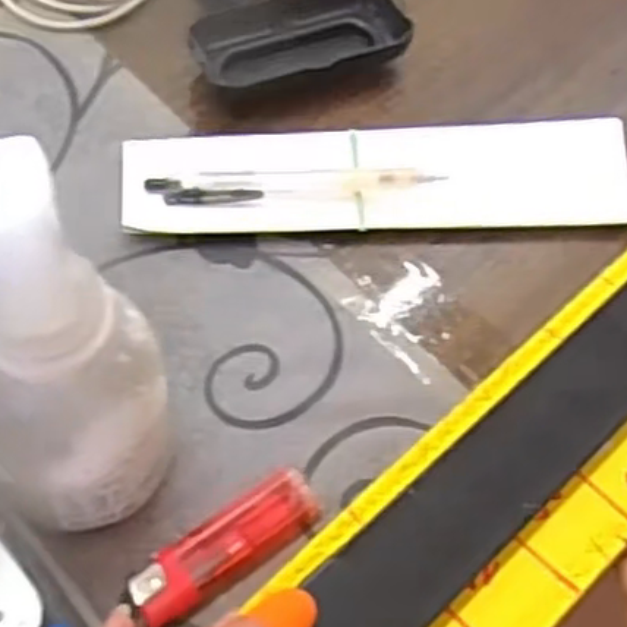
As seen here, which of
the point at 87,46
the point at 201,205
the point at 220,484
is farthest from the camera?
the point at 87,46

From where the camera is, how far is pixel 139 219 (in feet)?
1.465

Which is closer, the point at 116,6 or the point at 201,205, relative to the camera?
the point at 201,205

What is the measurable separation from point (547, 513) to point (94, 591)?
0.566 feet

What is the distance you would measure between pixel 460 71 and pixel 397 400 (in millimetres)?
197

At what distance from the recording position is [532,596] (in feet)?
1.212

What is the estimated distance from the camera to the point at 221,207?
45.2 centimetres

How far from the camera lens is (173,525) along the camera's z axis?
1.258 ft

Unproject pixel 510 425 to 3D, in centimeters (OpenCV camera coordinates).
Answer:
(7.8, 4.4, 39.5)

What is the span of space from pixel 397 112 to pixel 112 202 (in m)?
0.154

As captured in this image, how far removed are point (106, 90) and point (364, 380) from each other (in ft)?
0.667

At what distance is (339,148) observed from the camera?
471 millimetres

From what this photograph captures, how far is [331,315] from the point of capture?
0.434 metres

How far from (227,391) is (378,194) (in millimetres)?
119

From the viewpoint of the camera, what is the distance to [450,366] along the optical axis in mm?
426

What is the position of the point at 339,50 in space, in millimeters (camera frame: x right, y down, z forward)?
(13, -138, 508)

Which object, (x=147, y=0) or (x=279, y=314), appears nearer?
(x=279, y=314)

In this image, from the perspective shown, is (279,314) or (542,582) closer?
(542,582)

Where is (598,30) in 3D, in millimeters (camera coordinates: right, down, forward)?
(159, -158, 544)

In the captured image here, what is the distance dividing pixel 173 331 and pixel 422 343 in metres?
0.109

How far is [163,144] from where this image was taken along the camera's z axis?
472 mm

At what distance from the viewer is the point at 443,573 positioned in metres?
0.367

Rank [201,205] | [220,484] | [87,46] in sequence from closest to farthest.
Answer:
[220,484], [201,205], [87,46]
